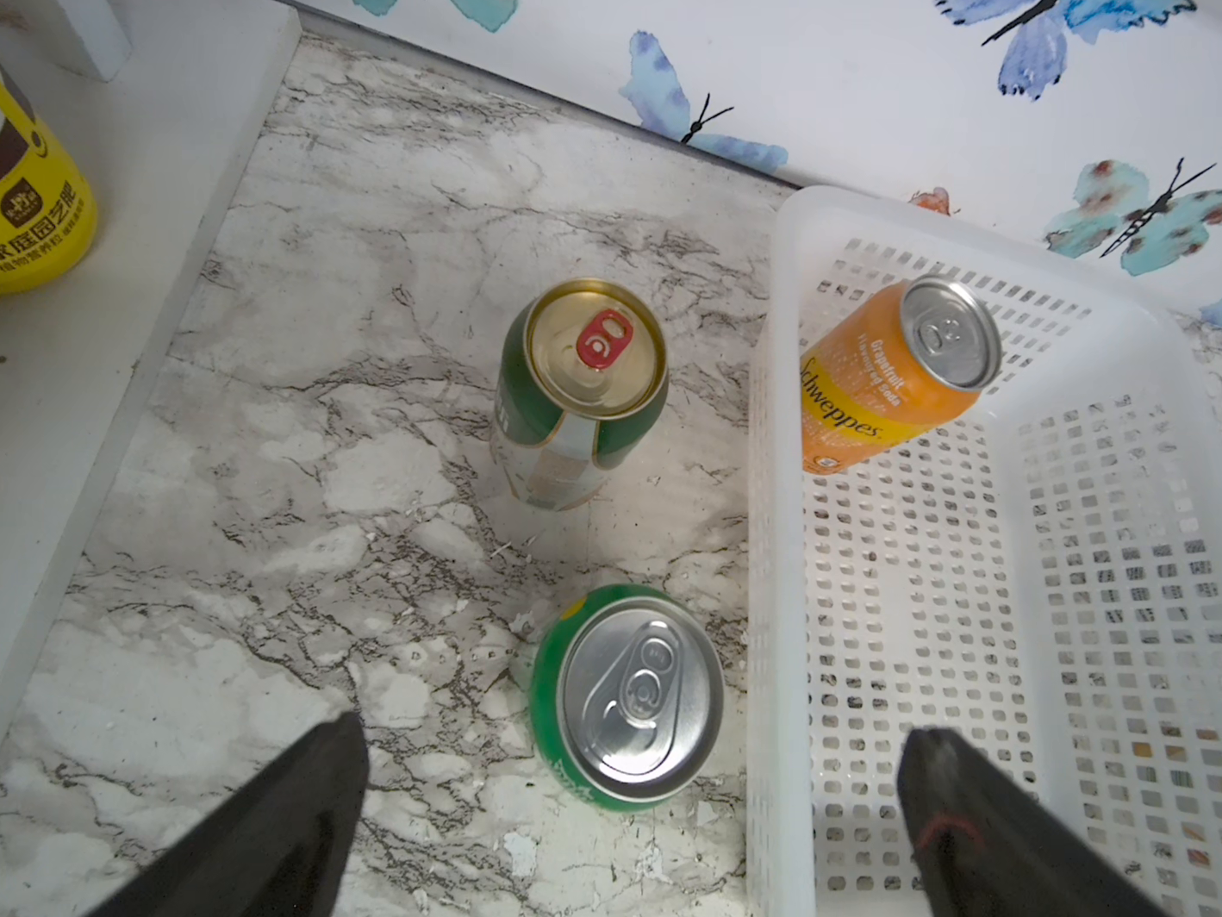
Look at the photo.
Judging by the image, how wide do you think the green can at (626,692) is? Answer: 0.059 m
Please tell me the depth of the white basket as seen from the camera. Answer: 0.365 m
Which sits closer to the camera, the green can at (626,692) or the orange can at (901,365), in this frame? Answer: the green can
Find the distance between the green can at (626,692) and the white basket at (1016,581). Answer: 0.310 m
